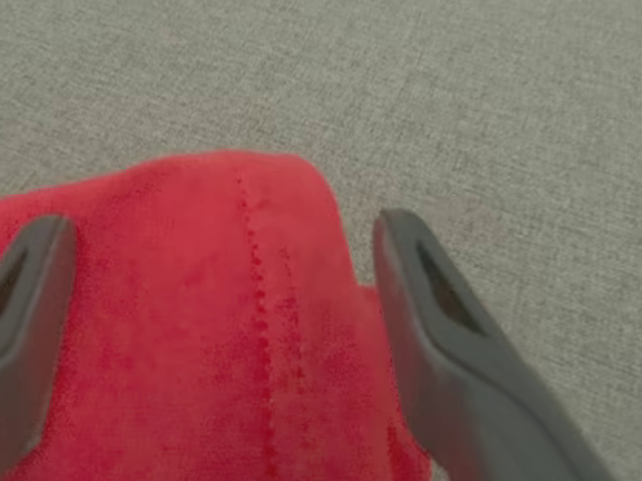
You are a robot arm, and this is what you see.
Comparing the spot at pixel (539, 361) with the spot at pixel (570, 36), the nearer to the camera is the spot at pixel (539, 361).
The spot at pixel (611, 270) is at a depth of 18 cm.
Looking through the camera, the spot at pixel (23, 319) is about 9 cm away.
